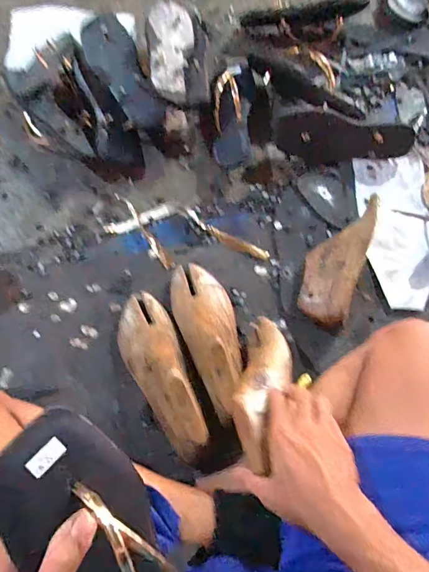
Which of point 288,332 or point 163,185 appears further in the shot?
point 163,185

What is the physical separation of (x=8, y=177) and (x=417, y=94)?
2.576ft

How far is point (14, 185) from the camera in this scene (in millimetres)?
710

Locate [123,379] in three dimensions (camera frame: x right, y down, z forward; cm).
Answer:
(-12.7, 13.1, 58.5)

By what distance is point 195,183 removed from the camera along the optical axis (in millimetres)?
739

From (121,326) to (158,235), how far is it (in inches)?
6.53

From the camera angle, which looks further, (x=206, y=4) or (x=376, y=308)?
(x=206, y=4)

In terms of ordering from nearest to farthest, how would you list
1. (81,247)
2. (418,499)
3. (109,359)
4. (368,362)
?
(418,499) < (368,362) < (109,359) < (81,247)

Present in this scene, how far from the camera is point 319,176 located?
2.444 feet

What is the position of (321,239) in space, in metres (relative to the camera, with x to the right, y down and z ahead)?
(0.174, -0.076, 0.683)

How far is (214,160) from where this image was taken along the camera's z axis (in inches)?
29.18

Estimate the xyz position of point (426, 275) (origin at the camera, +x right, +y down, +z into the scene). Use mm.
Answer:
(332, -17, 657)

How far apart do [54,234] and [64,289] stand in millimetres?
107

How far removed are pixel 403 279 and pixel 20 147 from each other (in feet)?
2.23

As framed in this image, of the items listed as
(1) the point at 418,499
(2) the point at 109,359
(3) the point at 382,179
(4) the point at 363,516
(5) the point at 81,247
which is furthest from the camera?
(3) the point at 382,179

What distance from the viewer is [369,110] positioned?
2.677 ft

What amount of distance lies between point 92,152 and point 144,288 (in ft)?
0.84

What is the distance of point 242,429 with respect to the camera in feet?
1.53

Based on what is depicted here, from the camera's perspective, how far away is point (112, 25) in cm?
72.0

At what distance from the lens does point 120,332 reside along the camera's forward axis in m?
0.59

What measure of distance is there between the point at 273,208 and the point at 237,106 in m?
0.19

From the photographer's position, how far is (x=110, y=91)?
0.71 meters

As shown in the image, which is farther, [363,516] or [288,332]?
[288,332]
